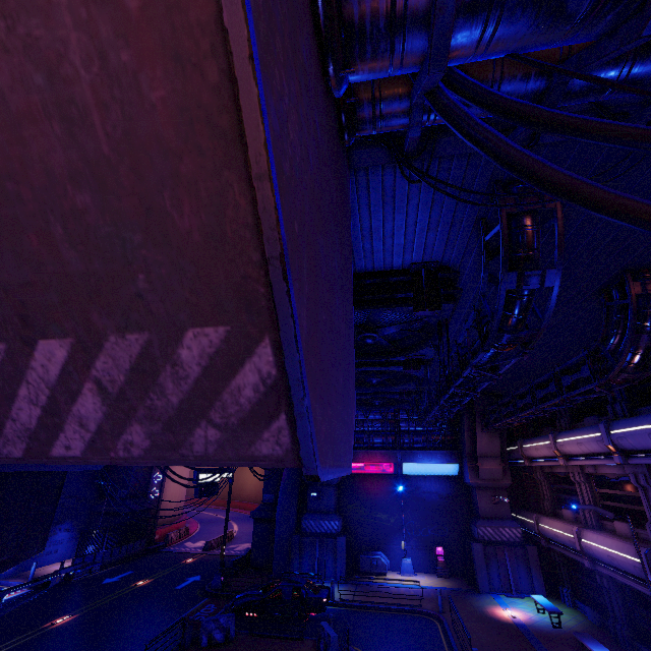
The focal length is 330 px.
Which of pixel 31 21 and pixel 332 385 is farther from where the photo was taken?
pixel 332 385

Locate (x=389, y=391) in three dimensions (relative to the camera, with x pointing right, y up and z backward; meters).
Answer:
(3.66, -3.78, -18.75)

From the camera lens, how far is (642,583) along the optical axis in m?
13.1

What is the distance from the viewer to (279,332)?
4.57 feet

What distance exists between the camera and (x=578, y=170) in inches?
246

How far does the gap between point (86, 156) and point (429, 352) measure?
12.3 metres

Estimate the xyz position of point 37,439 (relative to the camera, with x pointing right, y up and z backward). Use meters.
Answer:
(-1.72, -0.68, -1.94)

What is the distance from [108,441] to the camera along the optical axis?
187cm

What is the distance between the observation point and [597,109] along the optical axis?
4543 millimetres

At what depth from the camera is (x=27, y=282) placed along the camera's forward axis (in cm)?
154

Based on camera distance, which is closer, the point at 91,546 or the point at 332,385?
the point at 332,385

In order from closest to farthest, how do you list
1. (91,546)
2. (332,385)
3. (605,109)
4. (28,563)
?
(332,385)
(605,109)
(28,563)
(91,546)

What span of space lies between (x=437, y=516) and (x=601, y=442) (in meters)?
16.1

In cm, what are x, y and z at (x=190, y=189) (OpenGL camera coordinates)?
(-53, 54, -129)

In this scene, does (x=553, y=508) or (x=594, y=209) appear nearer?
(x=594, y=209)

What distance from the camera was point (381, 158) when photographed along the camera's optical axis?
561 centimetres

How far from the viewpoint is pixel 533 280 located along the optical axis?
6355 mm

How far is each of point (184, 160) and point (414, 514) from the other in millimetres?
31260

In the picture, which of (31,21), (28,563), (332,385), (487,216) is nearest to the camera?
(31,21)

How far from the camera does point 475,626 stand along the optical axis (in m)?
16.8

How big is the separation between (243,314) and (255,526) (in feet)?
102

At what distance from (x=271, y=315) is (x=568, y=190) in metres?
2.55

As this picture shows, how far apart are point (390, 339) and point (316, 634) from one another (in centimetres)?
1545
